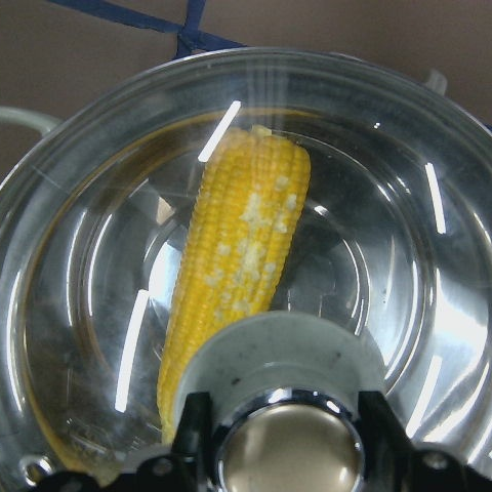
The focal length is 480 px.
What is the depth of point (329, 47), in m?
0.292
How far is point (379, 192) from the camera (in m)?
0.250
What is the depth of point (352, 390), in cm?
14.7
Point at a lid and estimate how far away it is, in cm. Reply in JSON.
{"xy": [425, 250], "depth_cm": 25.1}
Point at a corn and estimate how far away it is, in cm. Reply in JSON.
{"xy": [257, 173], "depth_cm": 21.9}
